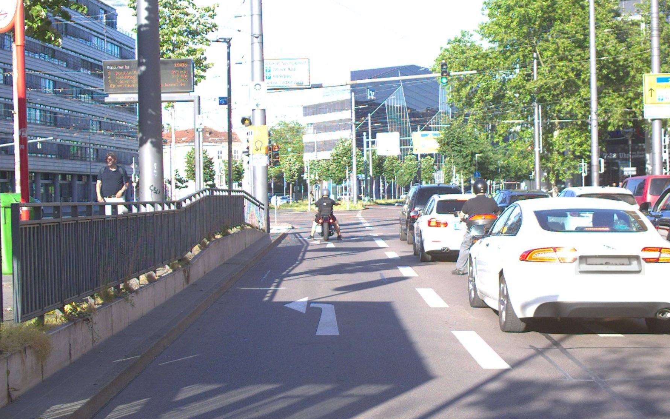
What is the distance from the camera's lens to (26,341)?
892cm

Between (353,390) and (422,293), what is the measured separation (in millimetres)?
9643

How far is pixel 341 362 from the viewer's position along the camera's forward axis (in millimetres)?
11521

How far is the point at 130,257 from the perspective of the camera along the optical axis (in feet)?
45.4

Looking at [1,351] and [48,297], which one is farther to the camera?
[48,297]

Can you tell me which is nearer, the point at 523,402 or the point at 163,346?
the point at 523,402

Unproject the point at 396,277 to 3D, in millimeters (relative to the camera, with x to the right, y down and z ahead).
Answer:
(1085, 1195, 22804)

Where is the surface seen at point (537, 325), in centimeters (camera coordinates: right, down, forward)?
(214, 121, 1363)

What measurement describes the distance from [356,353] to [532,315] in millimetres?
2155

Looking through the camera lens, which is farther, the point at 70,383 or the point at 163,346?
the point at 163,346

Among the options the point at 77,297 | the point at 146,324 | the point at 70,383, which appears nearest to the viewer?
the point at 70,383

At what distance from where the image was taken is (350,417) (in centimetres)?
886

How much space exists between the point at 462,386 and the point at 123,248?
15.1 feet

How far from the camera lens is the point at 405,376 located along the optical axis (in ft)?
35.3

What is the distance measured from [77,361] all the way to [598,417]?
161 inches

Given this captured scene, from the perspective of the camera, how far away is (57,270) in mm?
10339

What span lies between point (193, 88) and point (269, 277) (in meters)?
3.88

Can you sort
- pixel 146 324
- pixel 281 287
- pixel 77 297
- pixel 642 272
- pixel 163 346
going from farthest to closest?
pixel 281 287 → pixel 146 324 → pixel 642 272 → pixel 163 346 → pixel 77 297

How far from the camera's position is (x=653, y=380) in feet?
34.7

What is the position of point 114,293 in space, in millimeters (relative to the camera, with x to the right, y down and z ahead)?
(-2151, 807, 12576)

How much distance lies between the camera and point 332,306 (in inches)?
675

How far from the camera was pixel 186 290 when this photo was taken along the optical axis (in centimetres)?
1761

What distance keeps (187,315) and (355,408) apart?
5.76m
